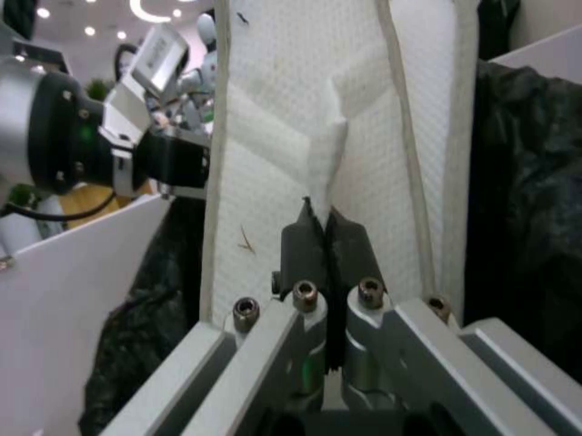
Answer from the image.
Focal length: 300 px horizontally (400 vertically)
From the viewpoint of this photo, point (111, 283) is 591 millimeters away.
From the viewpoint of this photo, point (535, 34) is 1049 millimeters away.
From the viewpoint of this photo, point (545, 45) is 599 millimeters away.
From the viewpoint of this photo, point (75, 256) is 577 millimeters away.
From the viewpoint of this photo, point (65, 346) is 614 millimeters away.
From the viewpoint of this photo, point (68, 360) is 620 millimeters away.
